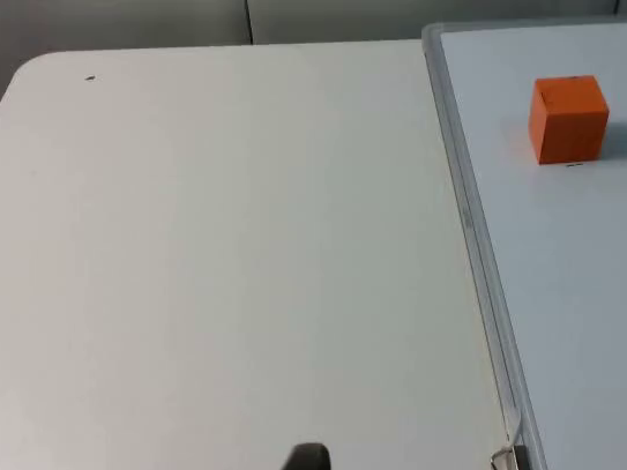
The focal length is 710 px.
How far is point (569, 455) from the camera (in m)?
0.429
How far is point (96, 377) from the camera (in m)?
0.481
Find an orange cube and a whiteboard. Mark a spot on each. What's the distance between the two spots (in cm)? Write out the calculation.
Orange cube: pixel (567, 120), depth ≈ 56.9 cm
Whiteboard: pixel (611, 248), depth ≈ 53.9 cm
Offset across the image ≈ 10.7 cm
Depth offset = 56.9 - 53.9 = 3.0 cm
Distance = √(offset across the image² + depth offset²) = √(10.7² + 3.0²) = 11.1 cm
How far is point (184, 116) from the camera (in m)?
0.680
